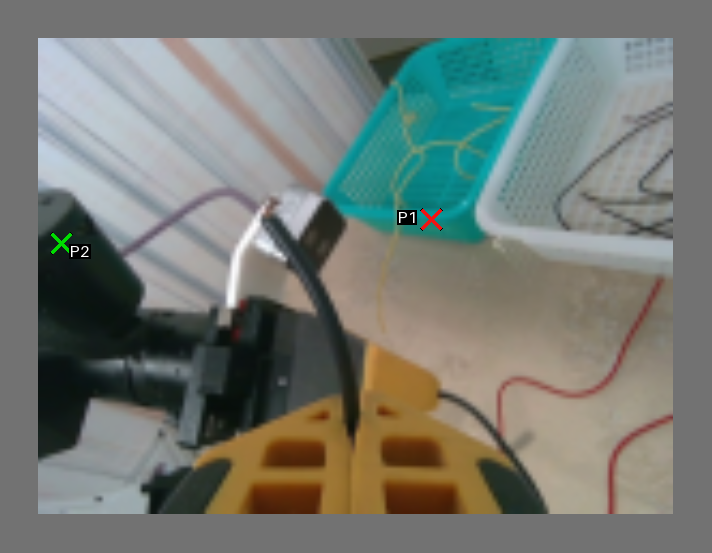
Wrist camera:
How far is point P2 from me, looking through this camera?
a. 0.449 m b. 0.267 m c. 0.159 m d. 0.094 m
c.
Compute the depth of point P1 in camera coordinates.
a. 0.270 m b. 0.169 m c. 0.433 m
c.
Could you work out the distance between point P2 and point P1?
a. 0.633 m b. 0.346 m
b.
